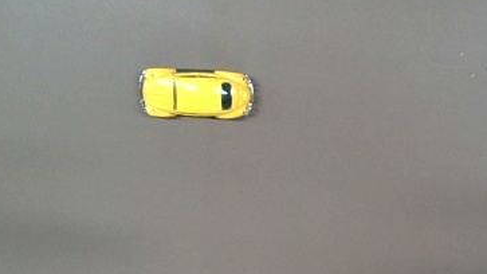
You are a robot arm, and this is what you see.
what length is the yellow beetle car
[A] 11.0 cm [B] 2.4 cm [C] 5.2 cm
A
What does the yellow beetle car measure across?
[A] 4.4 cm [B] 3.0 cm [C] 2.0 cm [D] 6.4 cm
A
